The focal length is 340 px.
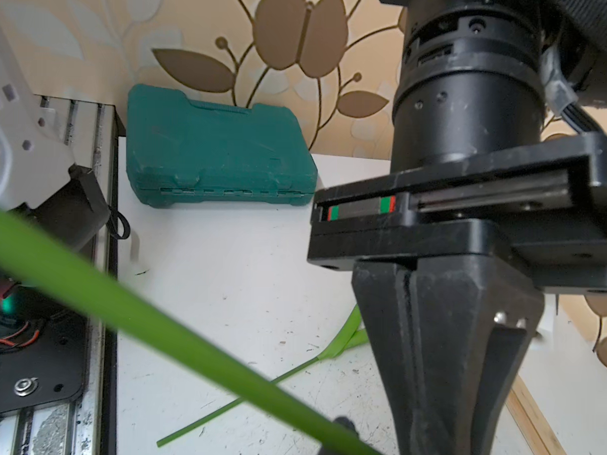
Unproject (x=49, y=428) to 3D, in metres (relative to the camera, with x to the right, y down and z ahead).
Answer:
(-0.203, 0.156, 0.329)

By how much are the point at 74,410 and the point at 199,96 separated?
0.452 m

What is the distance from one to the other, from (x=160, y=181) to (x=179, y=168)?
28mm

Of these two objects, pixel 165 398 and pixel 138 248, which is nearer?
pixel 165 398

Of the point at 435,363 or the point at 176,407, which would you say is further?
the point at 176,407

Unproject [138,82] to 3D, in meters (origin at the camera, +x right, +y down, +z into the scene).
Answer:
(-0.238, -0.203, 0.592)

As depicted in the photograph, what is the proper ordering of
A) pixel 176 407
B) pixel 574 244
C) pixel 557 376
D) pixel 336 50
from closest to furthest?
1. pixel 574 244
2. pixel 176 407
3. pixel 557 376
4. pixel 336 50

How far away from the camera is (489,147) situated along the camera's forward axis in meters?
0.103

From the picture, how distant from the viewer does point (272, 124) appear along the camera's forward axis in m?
0.613

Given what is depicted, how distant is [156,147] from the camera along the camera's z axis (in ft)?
1.651

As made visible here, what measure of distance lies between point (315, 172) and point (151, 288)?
0.888ft

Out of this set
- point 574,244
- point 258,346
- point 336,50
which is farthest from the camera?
point 336,50

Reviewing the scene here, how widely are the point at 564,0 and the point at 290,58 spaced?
538mm

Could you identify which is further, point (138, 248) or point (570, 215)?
point (138, 248)

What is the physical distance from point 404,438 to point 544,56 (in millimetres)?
147

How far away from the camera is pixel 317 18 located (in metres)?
0.562

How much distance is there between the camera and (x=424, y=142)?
11.5cm

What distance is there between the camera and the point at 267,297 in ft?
1.478

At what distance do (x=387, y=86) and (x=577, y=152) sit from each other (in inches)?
25.82

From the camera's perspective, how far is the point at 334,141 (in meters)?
0.741

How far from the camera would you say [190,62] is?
58.1 centimetres

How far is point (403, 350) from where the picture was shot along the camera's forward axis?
0.098 metres

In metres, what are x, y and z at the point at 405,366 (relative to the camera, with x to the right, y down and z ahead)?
(0.032, 0.040, 0.098)
